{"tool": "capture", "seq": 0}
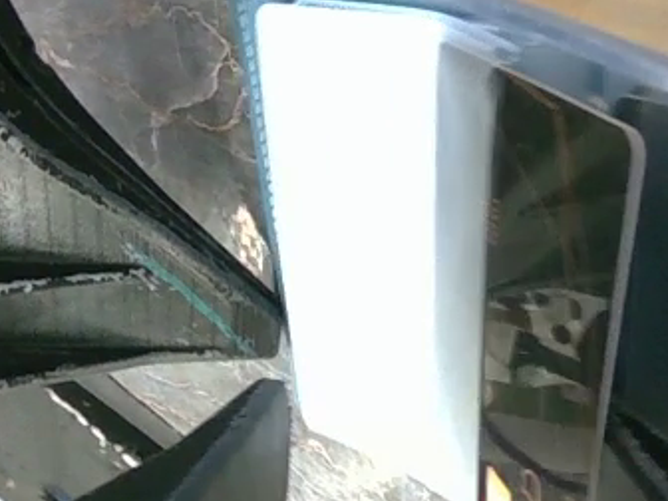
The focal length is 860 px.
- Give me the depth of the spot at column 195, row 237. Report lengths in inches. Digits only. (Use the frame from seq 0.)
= 7.6
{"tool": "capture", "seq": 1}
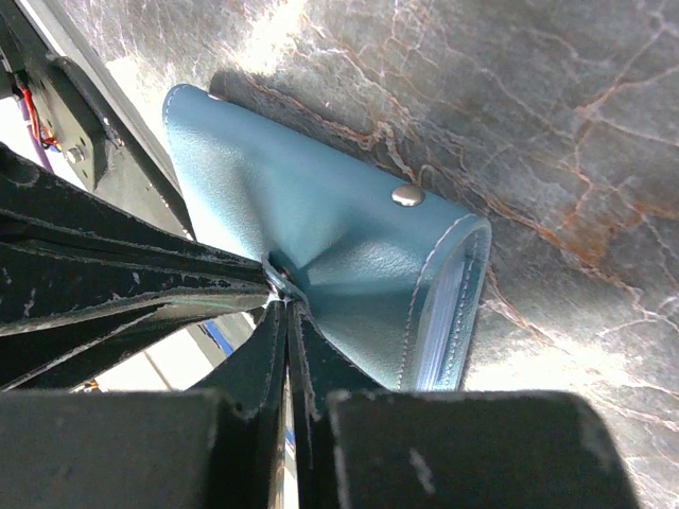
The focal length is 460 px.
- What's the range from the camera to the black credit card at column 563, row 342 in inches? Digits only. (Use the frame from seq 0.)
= 4.7
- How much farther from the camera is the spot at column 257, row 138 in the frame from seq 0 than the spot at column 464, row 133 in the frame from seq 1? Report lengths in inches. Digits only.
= 3.9
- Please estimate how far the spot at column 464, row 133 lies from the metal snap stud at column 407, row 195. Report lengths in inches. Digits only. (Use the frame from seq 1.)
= 0.6
